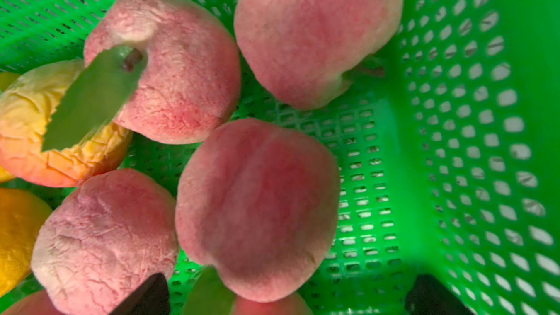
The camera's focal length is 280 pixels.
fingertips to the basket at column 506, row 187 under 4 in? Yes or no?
yes
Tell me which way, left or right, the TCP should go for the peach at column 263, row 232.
left
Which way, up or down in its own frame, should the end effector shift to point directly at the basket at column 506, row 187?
up
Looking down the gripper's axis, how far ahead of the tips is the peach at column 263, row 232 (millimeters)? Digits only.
9
